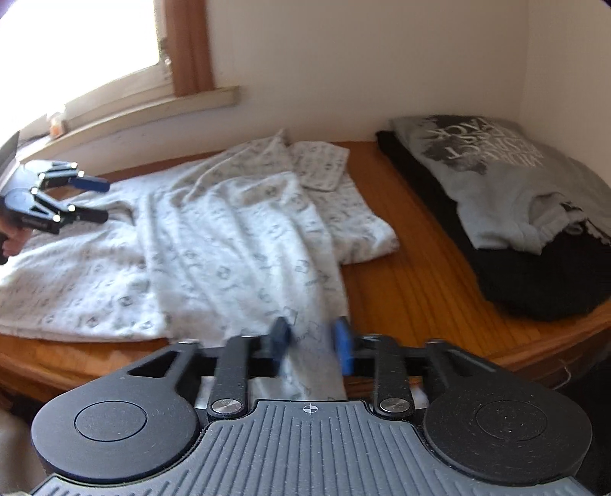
Let me know whether the point at 202,356 is farther from the camera than 20 centimeters. (yes/no)
=> no
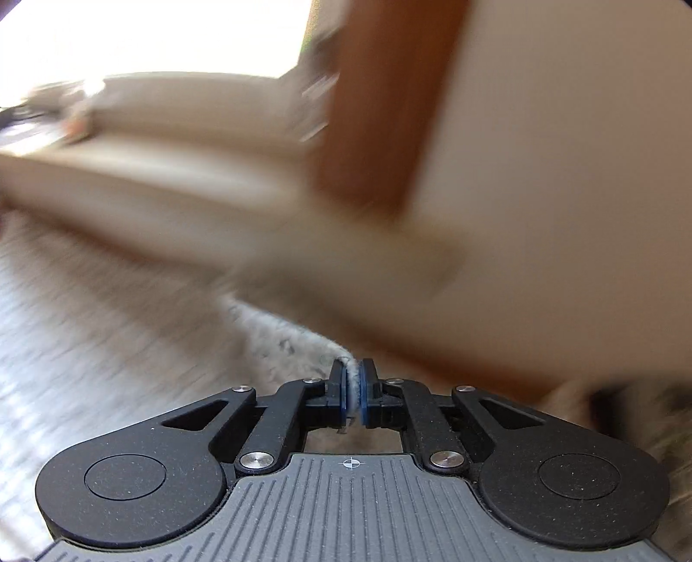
Let me know whether the point at 257,76 is farther from the camera than 40 centimeters. (yes/no)
=> no
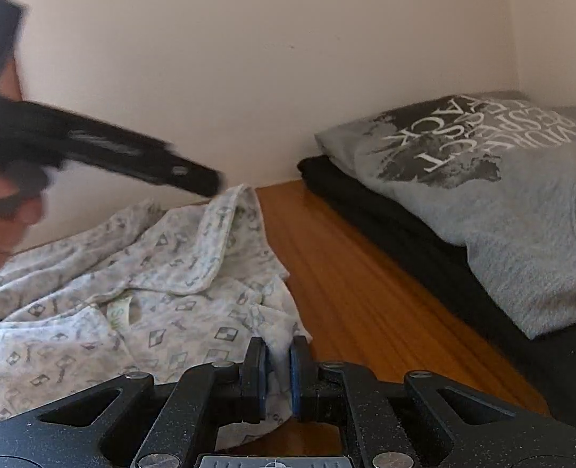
Let me know whether the point at 491,115 is farther from the camera than 20 centimeters. (yes/no)
=> yes
